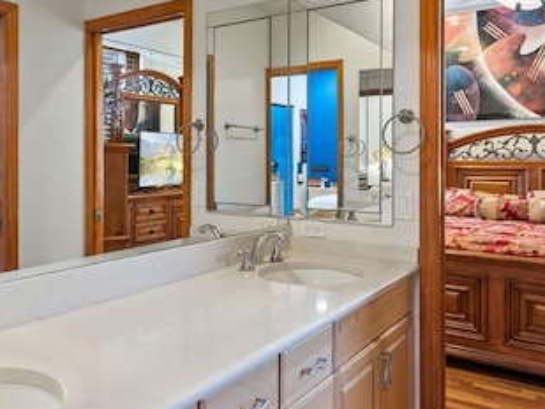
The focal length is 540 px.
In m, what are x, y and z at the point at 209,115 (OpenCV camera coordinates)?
(-0.25, -0.35, 2.07)

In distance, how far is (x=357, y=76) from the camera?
2.47 m

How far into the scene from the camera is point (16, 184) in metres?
1.33

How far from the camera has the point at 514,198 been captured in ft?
16.1

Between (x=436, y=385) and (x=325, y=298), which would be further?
(x=436, y=385)

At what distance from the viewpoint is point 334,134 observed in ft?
8.51

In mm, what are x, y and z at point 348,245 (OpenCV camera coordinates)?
(307, 170, 2403)

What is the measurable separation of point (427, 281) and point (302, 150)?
2.61 ft

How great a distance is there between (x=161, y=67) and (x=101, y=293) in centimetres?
78

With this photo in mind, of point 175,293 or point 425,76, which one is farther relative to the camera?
point 425,76

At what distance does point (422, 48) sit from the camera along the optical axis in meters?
2.18

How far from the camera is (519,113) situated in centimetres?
531

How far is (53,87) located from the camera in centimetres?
143

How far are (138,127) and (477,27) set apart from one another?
4.63 m

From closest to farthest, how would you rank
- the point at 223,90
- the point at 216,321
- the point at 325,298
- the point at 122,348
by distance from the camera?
the point at 122,348, the point at 216,321, the point at 325,298, the point at 223,90

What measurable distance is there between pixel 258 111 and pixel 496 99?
3716 millimetres

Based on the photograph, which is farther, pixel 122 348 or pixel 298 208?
pixel 298 208

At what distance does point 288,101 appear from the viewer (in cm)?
256

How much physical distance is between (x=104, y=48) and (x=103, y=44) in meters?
0.01

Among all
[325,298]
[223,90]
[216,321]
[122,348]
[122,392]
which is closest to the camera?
[122,392]

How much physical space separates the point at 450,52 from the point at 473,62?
10.0 inches

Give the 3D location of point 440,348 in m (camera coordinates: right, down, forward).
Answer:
(0.63, 0.55, 2.29)

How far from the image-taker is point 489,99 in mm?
5416
